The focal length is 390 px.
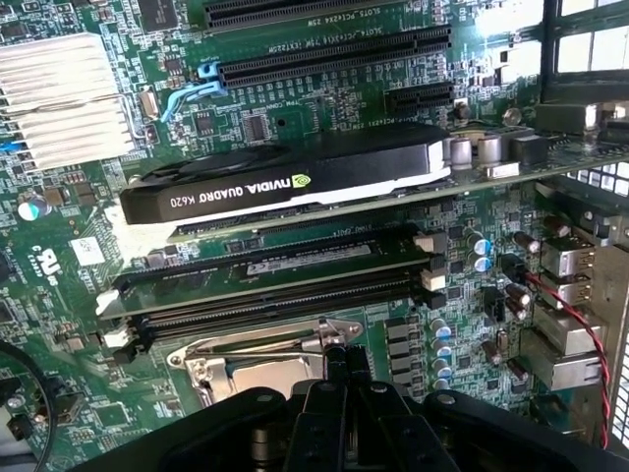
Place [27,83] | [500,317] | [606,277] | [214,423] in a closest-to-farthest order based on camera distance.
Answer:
1. [214,423]
2. [27,83]
3. [606,277]
4. [500,317]

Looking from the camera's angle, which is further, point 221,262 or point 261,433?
point 221,262

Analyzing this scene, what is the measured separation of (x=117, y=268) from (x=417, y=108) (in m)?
0.152

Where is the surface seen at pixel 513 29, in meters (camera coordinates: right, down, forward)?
(0.081, -0.085, 0.155)

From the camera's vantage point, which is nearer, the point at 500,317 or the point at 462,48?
the point at 462,48

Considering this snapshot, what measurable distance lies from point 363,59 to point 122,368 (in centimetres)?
18.9

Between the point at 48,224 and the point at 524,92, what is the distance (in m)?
0.216

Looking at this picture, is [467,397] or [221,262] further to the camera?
[221,262]

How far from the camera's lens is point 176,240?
0.103 meters

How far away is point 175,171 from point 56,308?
11.9cm

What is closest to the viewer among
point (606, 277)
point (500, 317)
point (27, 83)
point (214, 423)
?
point (214, 423)

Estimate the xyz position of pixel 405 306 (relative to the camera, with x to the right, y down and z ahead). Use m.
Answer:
(0.047, 0.034, 0.200)

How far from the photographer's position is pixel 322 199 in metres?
0.102

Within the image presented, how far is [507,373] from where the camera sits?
0.729ft

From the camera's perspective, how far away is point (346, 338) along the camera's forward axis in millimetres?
203

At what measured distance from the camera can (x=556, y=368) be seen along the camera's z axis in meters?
0.184

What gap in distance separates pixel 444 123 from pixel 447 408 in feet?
0.389

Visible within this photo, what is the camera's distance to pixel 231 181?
9.9 cm

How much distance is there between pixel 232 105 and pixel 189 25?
0.033m

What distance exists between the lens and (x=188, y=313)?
7.36 inches

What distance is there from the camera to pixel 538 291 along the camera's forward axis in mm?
203

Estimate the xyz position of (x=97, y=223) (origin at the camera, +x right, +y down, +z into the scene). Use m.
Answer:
(-0.097, -0.007, 0.172)

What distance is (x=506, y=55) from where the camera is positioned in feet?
0.514
